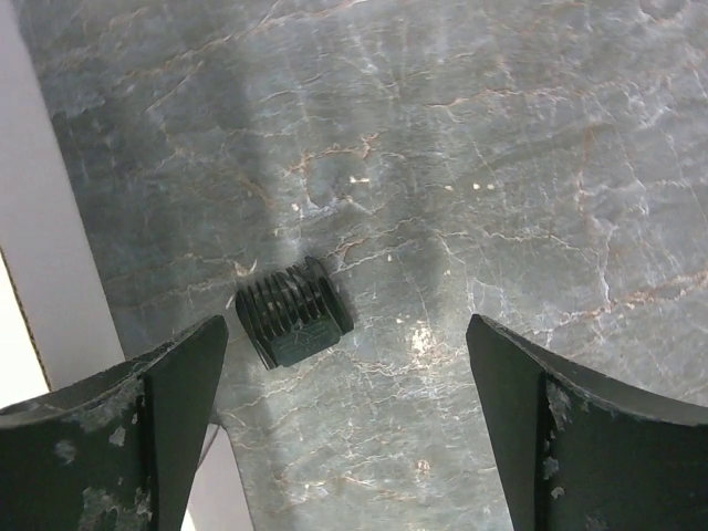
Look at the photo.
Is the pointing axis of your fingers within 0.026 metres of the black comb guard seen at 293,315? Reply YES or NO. NO.
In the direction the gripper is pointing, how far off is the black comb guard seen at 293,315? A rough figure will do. 4 centimetres.
